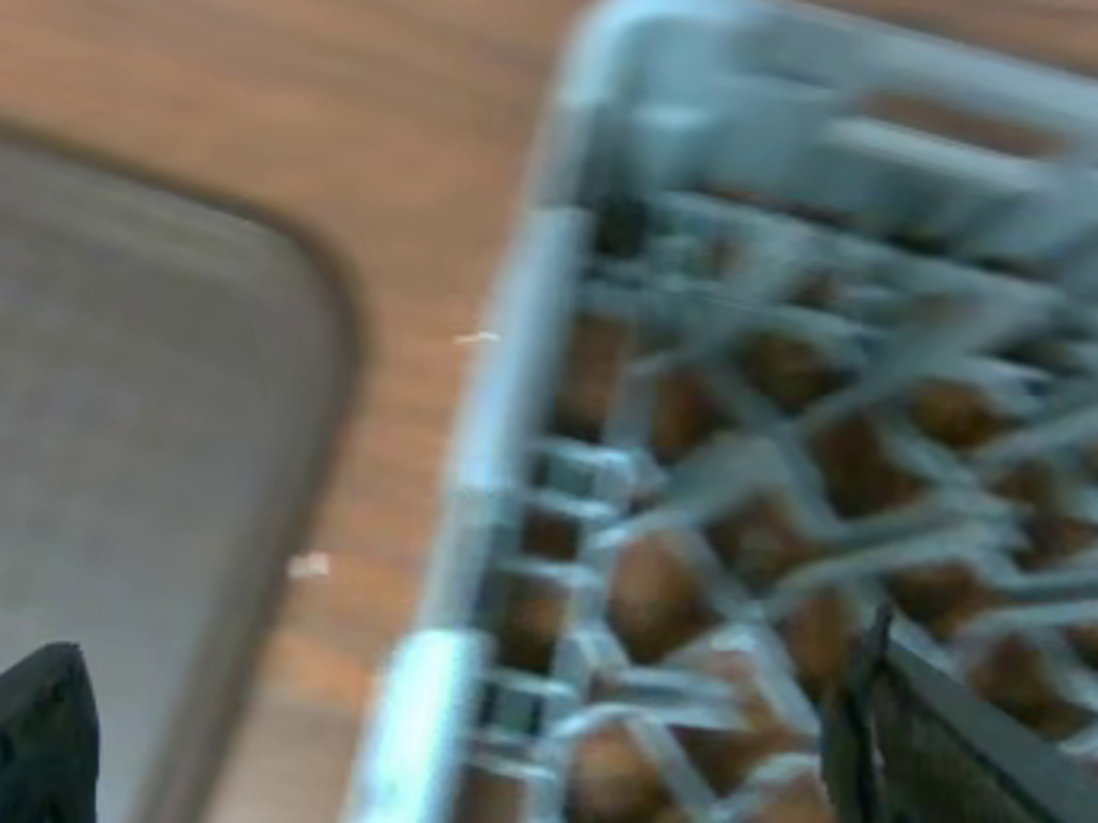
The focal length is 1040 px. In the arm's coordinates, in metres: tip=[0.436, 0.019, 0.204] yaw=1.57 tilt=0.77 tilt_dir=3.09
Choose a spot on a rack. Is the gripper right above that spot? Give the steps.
Rack: at (834, 422)
Where the gripper would land: (418, 725)
Offset right in the picture ≈ 0.127 m
Offset up in the picture ≈ 0.087 m
Picture right, in the arm's axes = (cos(yaw), sin(yaw)) = (cos(1.57), sin(1.57)) = (0.001, 1.000)
Picture up, in the arm's axes = (-sin(yaw), cos(yaw)) = (-1.000, 0.001)
Move = offset right × picture right + offset up × picture up = 0.127 × (0.001, 1.000) + 0.087 × (-1.000, 0.001) = (-0.087, 0.127) m
New position = tip + move = (0.436, 0.019) + (-0.087, 0.127) = (0.349, 0.146) m
Distance to move = √((-0.087)² + 0.127²) = 0.154 m
Lined up (within 0.02 m)? 0.154 ≥ 0.02, so no
